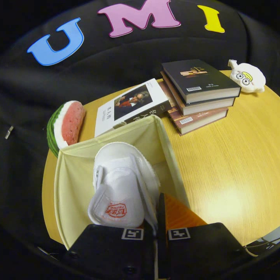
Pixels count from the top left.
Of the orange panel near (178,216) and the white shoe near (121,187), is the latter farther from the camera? Yep
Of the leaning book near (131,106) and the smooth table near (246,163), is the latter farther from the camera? Nope
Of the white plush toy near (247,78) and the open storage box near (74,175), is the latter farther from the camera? Nope
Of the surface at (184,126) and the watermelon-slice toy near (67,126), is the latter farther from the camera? Yep
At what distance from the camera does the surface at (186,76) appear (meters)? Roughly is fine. 0.30 m
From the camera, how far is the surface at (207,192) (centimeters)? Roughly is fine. 24 cm
